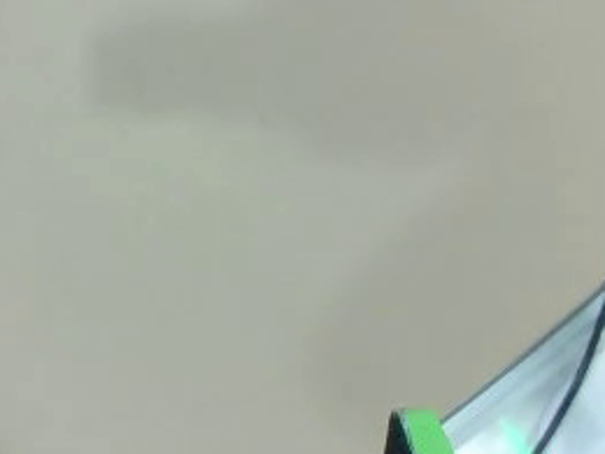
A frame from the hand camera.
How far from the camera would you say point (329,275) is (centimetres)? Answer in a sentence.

From where the picture was taken, point (329,275) is about 34.5 centimetres away.

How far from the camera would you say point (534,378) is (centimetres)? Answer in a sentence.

From where the picture was taken, point (534,378) is about 51.8 centimetres away.

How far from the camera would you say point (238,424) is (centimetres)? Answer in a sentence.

From where the picture was taken, point (238,424) is about 36.6 centimetres away.

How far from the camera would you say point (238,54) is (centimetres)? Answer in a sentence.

From where the picture was taken, point (238,54) is about 31.1 centimetres away.

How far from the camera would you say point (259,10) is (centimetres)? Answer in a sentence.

From where the picture was taken, point (259,10) is about 30.6 centimetres away.

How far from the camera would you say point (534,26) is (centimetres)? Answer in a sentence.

From where the picture was taken, point (534,26) is about 31.8 centimetres away.

